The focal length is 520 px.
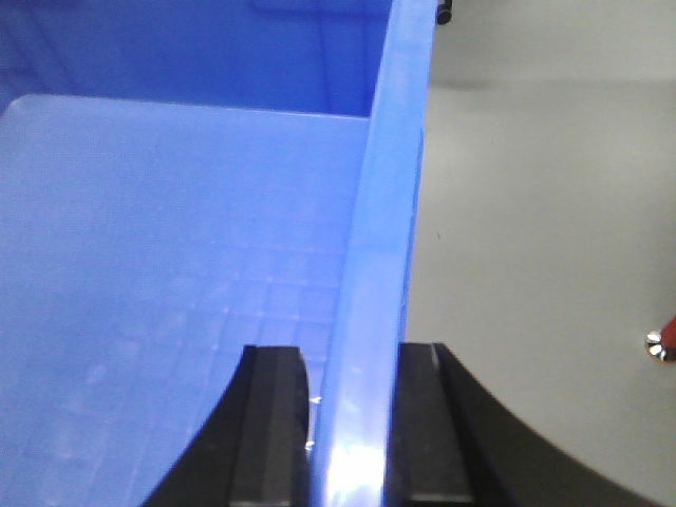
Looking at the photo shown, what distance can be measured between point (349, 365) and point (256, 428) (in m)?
0.032

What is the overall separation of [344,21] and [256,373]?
0.903ft

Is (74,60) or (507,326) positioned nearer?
(74,60)

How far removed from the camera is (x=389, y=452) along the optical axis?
0.101m

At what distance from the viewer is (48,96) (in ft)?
1.290

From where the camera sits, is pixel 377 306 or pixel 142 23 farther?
pixel 142 23

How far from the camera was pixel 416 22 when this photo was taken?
0.207 metres

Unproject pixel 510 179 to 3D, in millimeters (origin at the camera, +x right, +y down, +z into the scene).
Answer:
(509, -167, 1525)

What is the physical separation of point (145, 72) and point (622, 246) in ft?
4.337

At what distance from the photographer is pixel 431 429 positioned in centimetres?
9.0

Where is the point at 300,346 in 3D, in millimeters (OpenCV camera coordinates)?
(-21, 66, 310)

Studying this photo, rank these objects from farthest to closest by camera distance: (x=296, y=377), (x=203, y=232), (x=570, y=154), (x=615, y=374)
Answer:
(x=570, y=154) → (x=615, y=374) → (x=203, y=232) → (x=296, y=377)

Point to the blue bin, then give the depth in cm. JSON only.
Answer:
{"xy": [158, 243], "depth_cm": 30.2}

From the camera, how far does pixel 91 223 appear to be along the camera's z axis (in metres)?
0.334

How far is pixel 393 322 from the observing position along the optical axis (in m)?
0.114

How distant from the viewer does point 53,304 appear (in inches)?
12.01

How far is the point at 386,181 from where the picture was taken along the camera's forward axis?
0.147 metres

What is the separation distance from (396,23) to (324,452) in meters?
0.168
